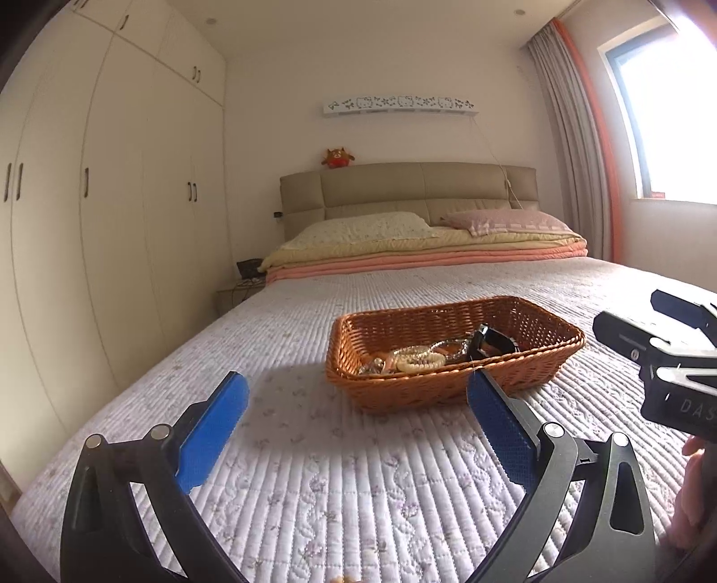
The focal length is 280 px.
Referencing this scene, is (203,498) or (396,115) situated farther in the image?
(396,115)

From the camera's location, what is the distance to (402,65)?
5.238 ft

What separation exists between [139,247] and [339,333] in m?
1.258

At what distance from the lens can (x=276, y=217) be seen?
6.236 feet

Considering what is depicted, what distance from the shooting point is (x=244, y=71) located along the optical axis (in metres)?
1.611

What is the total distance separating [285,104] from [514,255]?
1915 mm

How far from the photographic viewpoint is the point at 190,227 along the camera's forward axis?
1.434m

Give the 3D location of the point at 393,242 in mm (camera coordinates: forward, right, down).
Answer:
(1214, 156, -243)

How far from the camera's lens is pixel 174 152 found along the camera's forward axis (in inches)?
47.20

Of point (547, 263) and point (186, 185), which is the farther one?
point (186, 185)

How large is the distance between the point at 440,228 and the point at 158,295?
4.993 feet

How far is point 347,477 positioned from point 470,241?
1.202 metres

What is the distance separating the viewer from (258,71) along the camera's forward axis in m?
1.616

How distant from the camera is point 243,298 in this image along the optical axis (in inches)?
65.30

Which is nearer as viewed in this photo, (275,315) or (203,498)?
(203,498)

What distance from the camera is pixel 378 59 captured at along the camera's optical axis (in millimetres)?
1589

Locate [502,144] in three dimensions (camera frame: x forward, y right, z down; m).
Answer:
(1.719, 1.139, -1.200)
